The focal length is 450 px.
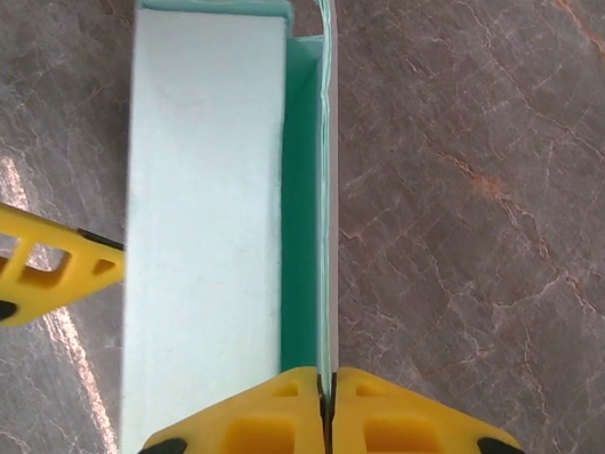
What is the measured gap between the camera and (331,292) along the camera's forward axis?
108 millimetres

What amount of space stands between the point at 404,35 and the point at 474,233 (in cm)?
10.8

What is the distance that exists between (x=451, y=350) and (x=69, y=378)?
18.3cm

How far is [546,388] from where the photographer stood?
0.731ft

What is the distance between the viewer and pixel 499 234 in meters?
0.23

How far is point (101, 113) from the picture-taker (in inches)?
8.54

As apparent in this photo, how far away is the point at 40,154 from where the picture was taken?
0.21m

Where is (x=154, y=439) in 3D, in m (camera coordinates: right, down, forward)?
(-0.021, 0.031, 0.065)

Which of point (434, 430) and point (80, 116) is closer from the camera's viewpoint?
point (434, 430)

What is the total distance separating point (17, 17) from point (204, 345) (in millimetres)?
198

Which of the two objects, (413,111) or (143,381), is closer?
(143,381)

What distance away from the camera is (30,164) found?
21.4cm

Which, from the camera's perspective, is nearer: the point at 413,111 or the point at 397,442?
the point at 397,442

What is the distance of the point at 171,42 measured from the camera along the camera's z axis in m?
0.12

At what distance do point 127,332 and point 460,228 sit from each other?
0.551ft

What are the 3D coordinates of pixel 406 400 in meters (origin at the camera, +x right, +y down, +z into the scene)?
(0.018, 0.029, 0.075)

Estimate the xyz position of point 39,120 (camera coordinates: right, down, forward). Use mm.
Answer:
(-123, -50, 215)

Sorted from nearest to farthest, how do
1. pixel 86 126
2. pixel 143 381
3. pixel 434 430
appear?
1. pixel 434 430
2. pixel 143 381
3. pixel 86 126

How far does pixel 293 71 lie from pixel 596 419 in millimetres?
233

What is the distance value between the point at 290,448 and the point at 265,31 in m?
0.10

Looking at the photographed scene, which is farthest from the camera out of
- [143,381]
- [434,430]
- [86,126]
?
[86,126]

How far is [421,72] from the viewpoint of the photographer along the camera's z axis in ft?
0.74

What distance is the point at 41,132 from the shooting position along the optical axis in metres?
0.21
